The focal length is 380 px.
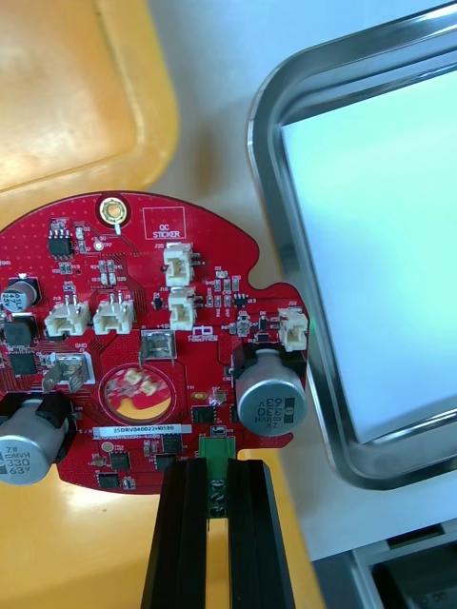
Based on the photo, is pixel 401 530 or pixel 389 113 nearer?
pixel 389 113

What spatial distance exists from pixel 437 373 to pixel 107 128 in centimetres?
25.5

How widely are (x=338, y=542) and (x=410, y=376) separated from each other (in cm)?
15.1

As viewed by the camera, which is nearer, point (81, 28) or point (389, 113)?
point (81, 28)

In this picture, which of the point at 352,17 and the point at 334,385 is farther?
the point at 334,385

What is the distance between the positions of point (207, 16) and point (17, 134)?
0.373 feet

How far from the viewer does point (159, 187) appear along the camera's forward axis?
0.21 m

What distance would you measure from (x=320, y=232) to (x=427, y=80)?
0.10 metres

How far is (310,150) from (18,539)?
1.049 ft

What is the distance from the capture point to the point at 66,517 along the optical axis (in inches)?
10.16

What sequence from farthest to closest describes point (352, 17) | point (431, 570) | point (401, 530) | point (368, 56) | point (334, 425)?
point (431, 570) > point (401, 530) > point (334, 425) > point (352, 17) > point (368, 56)

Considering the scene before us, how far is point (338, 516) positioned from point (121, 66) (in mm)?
318

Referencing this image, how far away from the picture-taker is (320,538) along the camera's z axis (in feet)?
0.94

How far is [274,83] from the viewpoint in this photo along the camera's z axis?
0.554 feet

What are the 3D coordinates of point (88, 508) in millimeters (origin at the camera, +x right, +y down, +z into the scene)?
(-91, 148, 257)

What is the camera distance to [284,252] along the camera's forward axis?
0.19 metres

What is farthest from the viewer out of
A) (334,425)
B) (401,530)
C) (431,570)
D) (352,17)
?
(431,570)

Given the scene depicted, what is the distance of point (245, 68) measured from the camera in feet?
0.64

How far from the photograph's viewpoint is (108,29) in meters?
0.13

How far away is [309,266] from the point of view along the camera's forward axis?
223mm

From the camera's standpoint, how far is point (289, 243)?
190mm

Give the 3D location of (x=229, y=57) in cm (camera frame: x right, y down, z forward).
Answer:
(0.5, -12.3, 19.2)

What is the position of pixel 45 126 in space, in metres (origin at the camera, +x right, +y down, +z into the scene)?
(-0.090, -0.088, 0.192)
